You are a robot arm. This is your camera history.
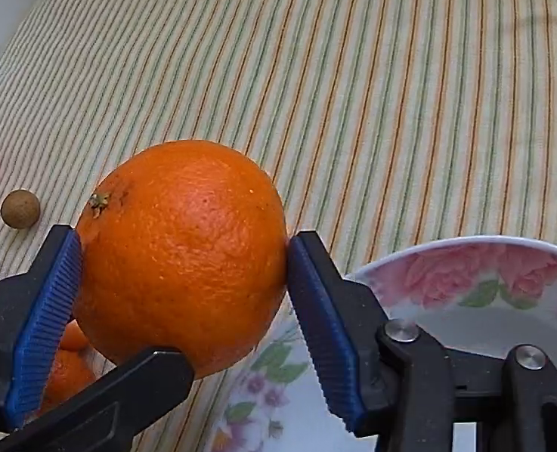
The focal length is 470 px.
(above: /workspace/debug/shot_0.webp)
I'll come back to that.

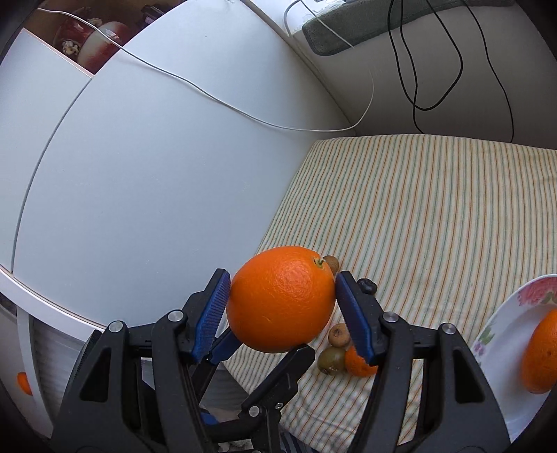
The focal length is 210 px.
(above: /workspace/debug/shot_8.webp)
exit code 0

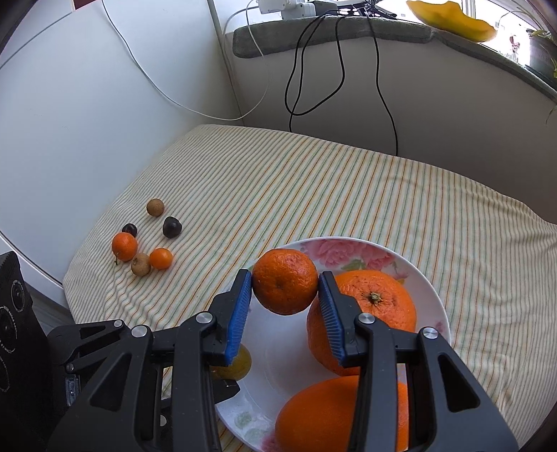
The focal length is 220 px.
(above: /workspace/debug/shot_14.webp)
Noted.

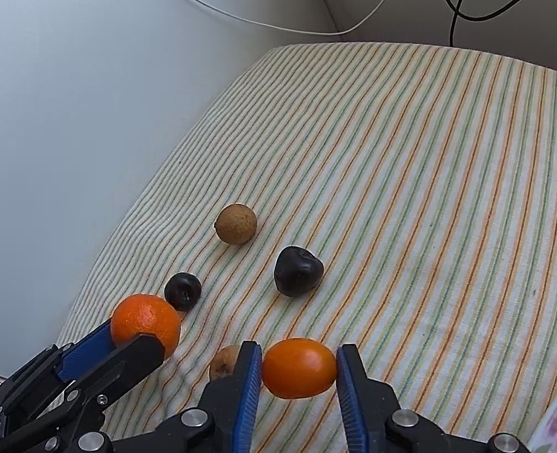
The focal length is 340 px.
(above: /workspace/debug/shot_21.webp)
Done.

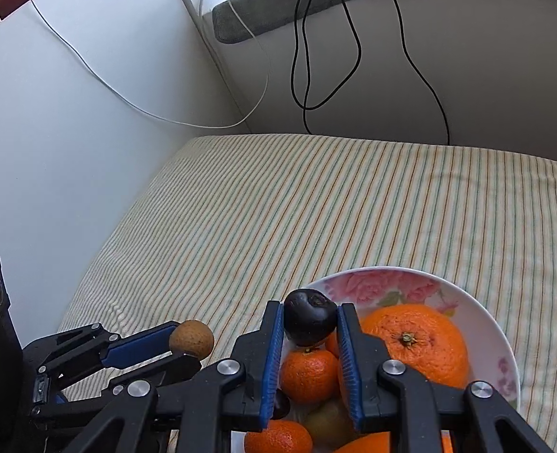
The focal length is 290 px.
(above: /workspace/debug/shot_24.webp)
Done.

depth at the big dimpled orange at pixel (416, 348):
115 mm.
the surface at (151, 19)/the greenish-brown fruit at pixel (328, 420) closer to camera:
The greenish-brown fruit at pixel (328, 420).
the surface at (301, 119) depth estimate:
490 mm.
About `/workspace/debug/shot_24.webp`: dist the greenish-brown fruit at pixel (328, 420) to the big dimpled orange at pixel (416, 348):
64 mm.
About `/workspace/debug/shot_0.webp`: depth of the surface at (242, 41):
256 mm.
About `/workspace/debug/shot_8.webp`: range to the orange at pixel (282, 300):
99 mm.
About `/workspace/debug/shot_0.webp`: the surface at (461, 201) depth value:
193 mm.
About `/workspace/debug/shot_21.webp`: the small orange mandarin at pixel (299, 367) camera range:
108 mm.
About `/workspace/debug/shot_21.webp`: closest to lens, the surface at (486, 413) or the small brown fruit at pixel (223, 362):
The surface at (486, 413).
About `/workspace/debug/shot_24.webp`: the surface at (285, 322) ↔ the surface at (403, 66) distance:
379 mm.
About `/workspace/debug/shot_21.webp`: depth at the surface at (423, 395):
116 mm.
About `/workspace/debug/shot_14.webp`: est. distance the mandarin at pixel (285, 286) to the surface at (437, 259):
161 mm.
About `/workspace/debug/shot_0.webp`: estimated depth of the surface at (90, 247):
112 mm.
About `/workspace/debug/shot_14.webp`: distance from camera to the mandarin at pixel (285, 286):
107 mm.
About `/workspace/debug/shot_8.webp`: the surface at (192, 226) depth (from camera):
300 mm.
